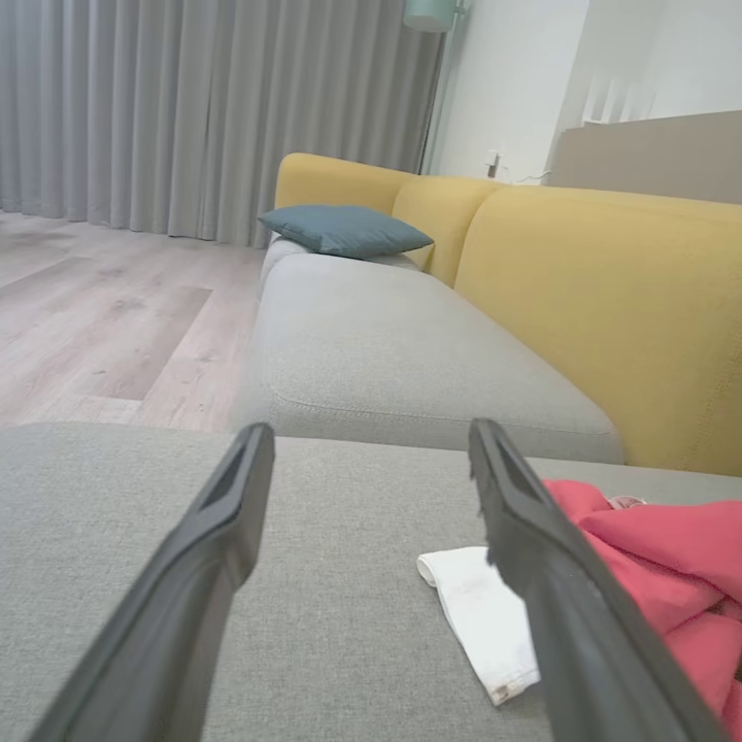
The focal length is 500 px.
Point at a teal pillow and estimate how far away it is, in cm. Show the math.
Pixel: (338, 230)
Edges: (264, 224), (431, 238)
Span in pixels = √((431 − 264)² + (238 − 224)²) = 168 px
True span ≈ 60.2 cm
Distance from the camera = focal length × true span ÷ span in pixels = 500 × 60.2 ÷ 168 = 179.2 cm
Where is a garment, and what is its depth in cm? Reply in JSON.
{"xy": [700, 558], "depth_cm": 23.8}
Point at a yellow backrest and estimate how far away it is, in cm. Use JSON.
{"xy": [718, 312], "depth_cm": 65.9}
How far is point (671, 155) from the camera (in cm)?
120.8
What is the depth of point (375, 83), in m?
3.30
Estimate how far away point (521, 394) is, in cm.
73.8
